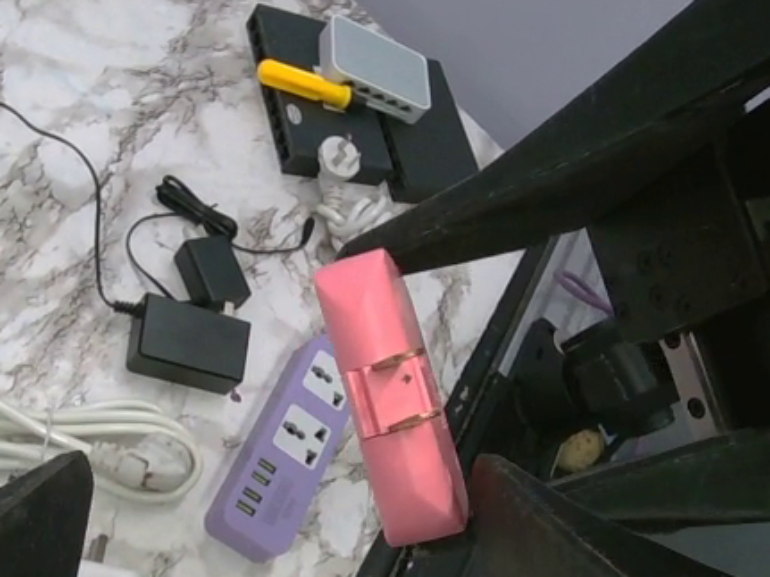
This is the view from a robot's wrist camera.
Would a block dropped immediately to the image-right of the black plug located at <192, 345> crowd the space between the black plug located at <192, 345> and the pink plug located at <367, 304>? Yes
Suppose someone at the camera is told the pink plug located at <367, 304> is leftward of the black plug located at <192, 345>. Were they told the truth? No
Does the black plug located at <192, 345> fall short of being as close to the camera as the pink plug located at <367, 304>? Yes
